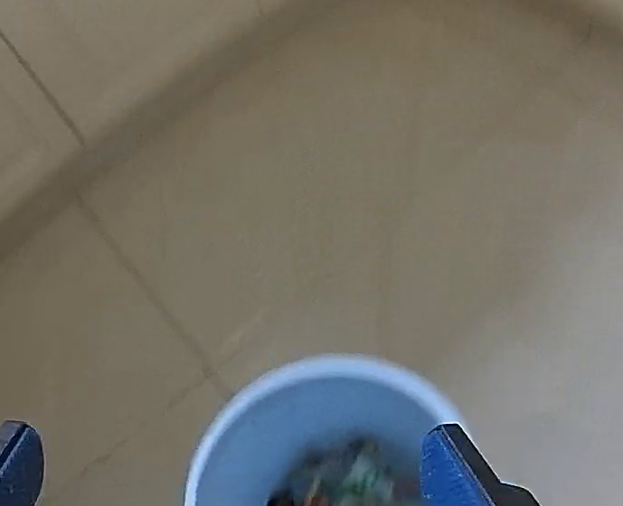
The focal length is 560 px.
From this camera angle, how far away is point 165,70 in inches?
24.88

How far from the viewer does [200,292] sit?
0.521 metres

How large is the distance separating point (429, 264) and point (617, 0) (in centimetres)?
47.2

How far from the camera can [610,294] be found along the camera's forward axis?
447mm

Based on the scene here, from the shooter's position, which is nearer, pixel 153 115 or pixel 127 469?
pixel 127 469

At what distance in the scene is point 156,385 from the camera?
1.578ft

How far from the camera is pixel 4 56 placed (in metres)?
0.498

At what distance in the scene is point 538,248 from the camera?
485 millimetres

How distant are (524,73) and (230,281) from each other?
0.412 m

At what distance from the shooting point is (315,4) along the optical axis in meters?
0.692

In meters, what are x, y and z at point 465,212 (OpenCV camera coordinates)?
(0.146, -0.039, 0.517)

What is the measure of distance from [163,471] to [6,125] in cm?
41.0

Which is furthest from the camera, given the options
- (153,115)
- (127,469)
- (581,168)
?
(153,115)

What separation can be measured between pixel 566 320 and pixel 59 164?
567 millimetres

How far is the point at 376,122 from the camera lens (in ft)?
1.930

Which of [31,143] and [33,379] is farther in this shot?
[31,143]

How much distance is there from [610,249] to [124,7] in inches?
22.02

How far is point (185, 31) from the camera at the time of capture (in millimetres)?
628

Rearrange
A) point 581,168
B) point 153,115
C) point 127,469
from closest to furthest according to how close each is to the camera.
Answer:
point 127,469, point 581,168, point 153,115

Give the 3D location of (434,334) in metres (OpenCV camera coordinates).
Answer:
(0.105, 0.067, 0.461)

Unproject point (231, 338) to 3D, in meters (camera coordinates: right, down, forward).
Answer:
(-0.071, 0.076, 0.493)

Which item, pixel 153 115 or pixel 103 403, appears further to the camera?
pixel 153 115

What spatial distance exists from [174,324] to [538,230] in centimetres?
35.3
